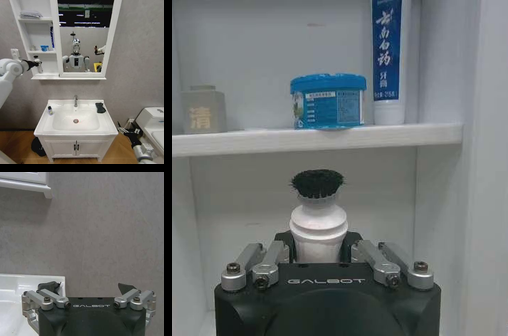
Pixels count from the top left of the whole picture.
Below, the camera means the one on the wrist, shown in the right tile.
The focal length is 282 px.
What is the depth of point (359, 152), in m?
0.322
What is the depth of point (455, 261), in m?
0.256
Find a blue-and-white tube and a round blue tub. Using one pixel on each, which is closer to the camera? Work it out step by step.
Blue-and-white tube: at (387, 60), depth ≈ 28.2 cm
Round blue tub: at (329, 102), depth ≈ 22.8 cm
Comparison: 22.8 < 28.2
Closer to the camera: round blue tub
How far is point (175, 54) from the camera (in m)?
0.280
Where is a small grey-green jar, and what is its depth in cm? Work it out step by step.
Location: (203, 108)
Edges: (183, 110), (225, 108)
Span in the image = sqrt((225 - 183)^2 + (110 - 108)^2) = 42 px
Real span ≈ 3.8 cm
Distance from the camera = focal length * real span / span in the image = 282 * 3.8 / 42 = 25.5 cm
